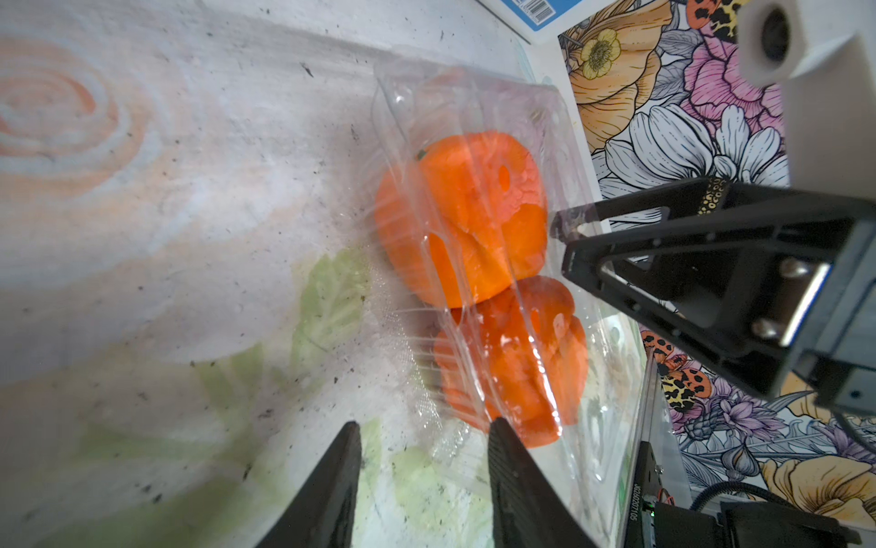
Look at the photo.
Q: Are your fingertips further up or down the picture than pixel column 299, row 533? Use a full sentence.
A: The fingertips are further up in the picture.
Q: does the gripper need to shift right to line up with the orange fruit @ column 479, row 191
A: Yes
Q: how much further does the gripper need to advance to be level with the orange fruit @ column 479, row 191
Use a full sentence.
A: Only counting the approach direction, the orange fruit @ column 479, row 191 is forward of the fingertip plane by 65 mm.
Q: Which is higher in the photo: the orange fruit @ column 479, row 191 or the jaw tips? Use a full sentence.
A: The orange fruit @ column 479, row 191 is higher in the photo.
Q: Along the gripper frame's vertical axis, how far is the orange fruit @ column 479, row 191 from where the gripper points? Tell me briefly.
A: The gripper should go 56 mm up.
